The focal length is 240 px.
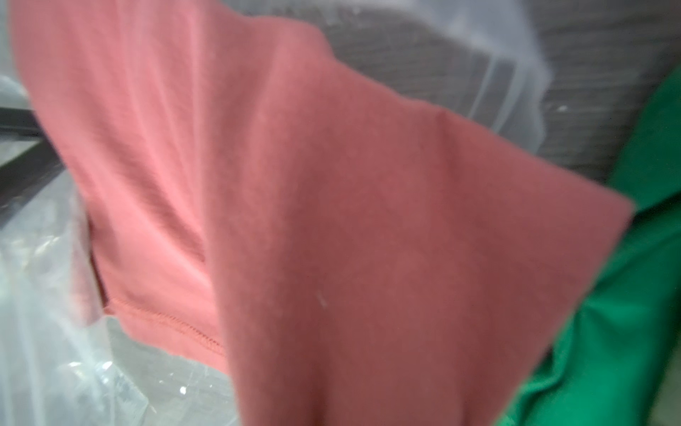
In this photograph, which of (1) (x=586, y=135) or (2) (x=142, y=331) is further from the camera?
(2) (x=142, y=331)

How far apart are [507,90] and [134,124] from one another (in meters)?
0.147

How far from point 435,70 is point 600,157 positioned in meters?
0.062

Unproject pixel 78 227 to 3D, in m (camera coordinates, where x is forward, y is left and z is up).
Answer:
(0.130, 0.140, -0.007)

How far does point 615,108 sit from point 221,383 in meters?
0.271

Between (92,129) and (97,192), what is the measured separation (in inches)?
1.31

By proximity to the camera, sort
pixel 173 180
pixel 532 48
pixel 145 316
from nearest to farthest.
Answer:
pixel 532 48 < pixel 173 180 < pixel 145 316

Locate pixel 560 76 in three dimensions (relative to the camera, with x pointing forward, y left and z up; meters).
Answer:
(0.077, -0.073, 0.041)

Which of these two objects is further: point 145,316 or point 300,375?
point 145,316

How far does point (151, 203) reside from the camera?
110mm

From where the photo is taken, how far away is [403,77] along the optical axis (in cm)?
8.8

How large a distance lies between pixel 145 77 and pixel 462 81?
0.383 ft

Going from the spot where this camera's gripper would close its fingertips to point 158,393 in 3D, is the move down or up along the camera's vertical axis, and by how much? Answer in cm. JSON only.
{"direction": "down", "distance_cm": 11.5}

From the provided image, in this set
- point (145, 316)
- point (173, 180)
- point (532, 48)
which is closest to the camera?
point (532, 48)

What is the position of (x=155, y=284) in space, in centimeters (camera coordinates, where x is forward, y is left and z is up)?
(13.8, 10.3, -3.9)

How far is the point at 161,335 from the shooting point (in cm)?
15.3

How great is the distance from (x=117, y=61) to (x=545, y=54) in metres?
0.156

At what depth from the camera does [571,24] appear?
7.2 centimetres

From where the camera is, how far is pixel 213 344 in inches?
5.78

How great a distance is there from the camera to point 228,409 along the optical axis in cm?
20.9

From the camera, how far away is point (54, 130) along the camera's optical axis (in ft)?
0.371

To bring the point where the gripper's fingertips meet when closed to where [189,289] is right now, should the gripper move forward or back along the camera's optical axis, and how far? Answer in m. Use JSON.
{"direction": "forward", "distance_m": 0.038}

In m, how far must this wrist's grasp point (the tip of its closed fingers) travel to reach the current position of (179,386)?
0.212

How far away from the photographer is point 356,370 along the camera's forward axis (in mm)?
75

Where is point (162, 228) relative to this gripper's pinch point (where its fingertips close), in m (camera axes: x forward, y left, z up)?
(0.016, 0.080, 0.044)

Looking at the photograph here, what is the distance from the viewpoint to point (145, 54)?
0.285 feet

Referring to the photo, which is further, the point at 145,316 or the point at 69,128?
the point at 145,316
